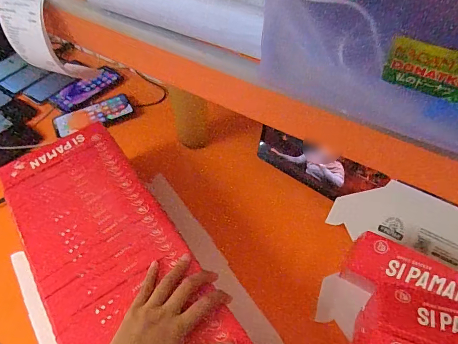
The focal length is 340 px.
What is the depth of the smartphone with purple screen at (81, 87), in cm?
82.5
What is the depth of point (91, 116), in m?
0.763
